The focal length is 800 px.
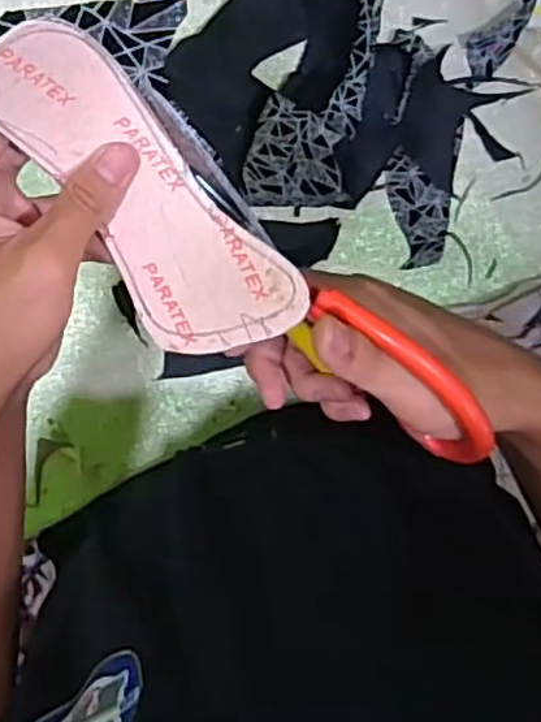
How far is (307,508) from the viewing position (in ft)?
1.798

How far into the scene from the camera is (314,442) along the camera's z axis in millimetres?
546

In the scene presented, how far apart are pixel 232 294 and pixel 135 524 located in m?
0.321

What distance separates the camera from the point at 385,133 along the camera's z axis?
1.974 feet

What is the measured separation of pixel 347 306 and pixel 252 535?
0.270 metres

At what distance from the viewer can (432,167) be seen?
0.616m

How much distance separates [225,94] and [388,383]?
33.9cm

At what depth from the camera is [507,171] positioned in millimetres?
627

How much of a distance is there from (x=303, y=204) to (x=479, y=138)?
0.147 m

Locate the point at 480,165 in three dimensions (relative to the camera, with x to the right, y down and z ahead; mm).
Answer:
(158, -151, 624)

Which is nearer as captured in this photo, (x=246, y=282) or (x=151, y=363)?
(x=246, y=282)

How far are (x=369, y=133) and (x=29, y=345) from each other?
0.382 meters

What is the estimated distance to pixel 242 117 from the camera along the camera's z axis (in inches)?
23.21

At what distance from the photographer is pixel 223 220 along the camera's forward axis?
315 mm

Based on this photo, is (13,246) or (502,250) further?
(502,250)

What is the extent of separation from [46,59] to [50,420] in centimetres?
38.3

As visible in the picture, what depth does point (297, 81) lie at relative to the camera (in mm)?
598

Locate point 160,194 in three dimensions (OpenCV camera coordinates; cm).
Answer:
(-4.4, -6.8, 31.8)

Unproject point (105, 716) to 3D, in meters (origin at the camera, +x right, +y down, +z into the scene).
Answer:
(-0.057, 0.116, 0.292)

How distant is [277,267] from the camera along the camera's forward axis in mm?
307
